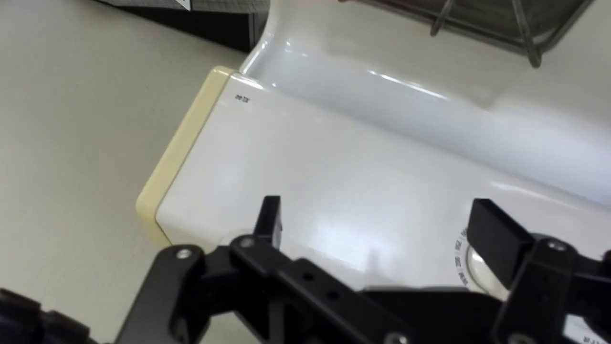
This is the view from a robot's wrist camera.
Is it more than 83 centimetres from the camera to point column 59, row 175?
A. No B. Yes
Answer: A
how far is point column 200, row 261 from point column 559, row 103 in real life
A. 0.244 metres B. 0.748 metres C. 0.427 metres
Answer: C
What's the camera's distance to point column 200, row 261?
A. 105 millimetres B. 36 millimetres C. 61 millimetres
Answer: A
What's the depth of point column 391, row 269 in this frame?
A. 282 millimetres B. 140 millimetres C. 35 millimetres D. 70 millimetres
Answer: A
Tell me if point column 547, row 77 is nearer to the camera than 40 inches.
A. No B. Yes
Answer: B
